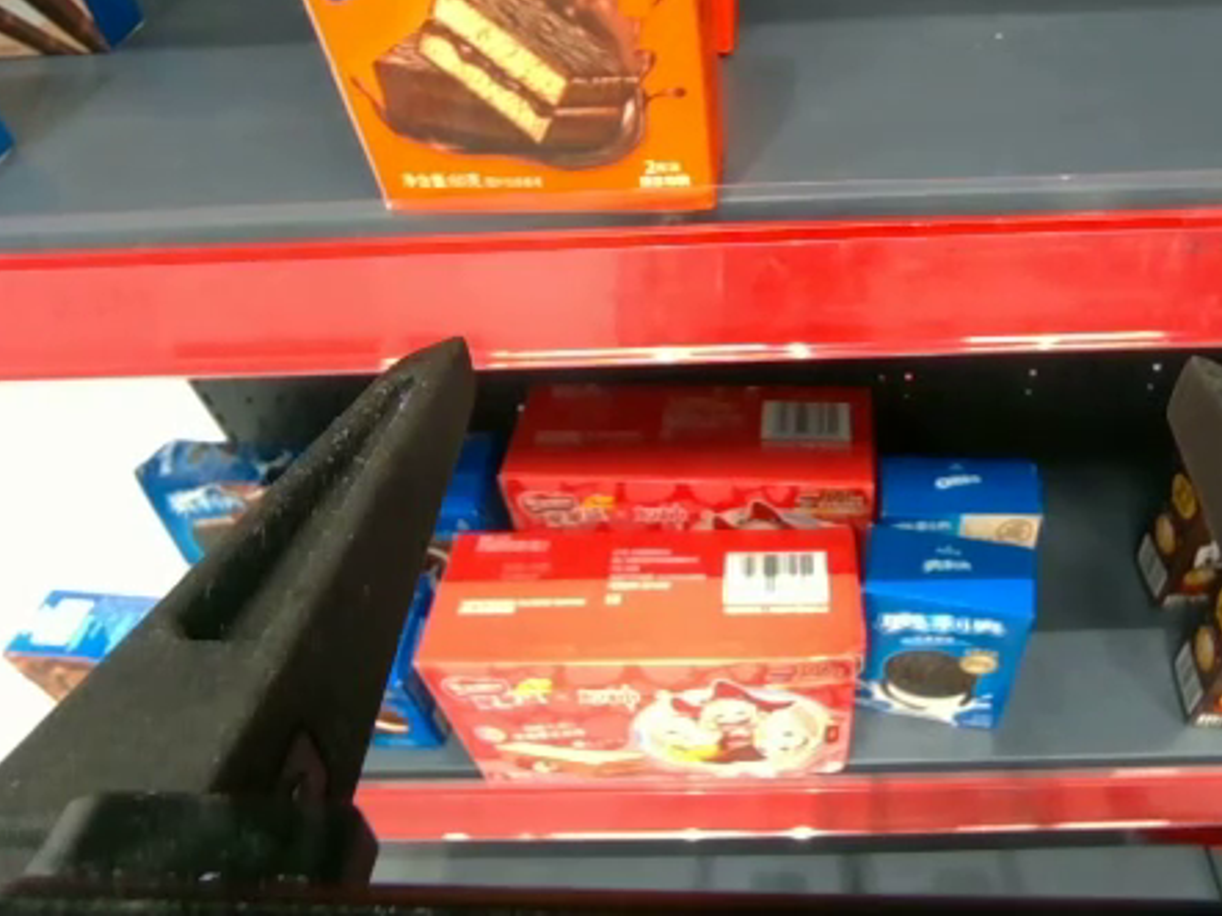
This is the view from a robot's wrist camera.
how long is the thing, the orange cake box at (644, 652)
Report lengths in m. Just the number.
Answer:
0.222
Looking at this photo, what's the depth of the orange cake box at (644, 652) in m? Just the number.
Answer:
0.468
